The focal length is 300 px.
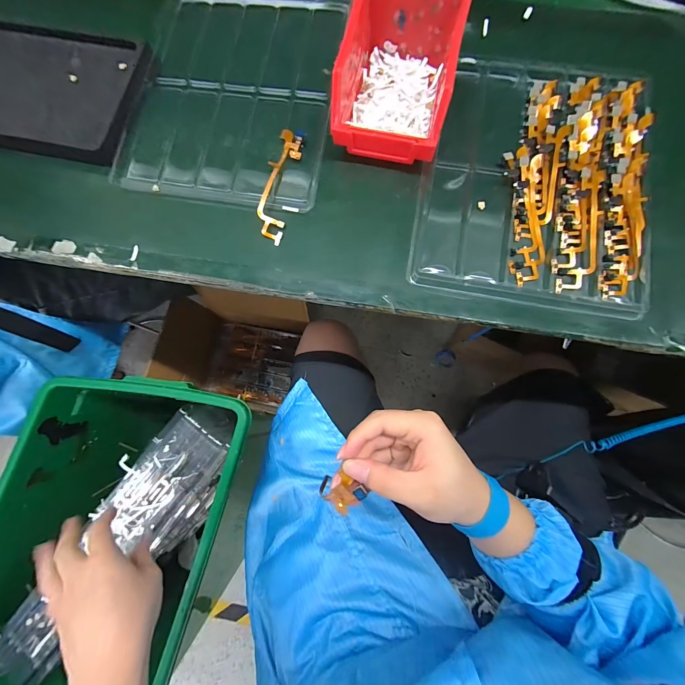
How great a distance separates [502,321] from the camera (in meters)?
0.294

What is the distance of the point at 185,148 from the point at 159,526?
504 mm

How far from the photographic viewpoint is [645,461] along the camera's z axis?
53.4 centimetres

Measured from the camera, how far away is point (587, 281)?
292 millimetres

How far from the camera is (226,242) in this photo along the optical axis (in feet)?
1.039

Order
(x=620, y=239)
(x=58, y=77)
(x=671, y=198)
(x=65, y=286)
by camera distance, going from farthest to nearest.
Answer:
(x=65, y=286) > (x=671, y=198) > (x=58, y=77) > (x=620, y=239)

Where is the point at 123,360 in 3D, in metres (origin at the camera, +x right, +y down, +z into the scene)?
(-0.750, 0.061, 1.042)

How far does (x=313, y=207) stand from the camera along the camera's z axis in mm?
324

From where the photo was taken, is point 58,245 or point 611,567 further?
point 58,245

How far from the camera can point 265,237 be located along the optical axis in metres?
0.315

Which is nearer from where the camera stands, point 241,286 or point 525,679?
point 525,679

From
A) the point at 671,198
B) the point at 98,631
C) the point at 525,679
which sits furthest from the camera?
the point at 671,198

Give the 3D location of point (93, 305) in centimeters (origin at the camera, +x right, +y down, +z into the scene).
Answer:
(-46.4, -6.9, 56.7)

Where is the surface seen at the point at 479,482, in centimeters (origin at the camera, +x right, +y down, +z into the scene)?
(10.9, 11.2, 24.2)

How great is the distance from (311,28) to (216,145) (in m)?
0.187

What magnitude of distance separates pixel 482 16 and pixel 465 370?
2.491 ft

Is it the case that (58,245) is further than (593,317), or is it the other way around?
(58,245)

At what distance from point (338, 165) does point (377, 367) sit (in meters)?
0.718

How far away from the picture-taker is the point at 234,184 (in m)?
0.332

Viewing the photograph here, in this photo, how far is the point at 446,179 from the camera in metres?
0.320

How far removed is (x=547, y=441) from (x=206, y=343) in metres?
0.820

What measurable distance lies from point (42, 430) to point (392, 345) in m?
0.843

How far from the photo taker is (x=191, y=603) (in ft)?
1.275
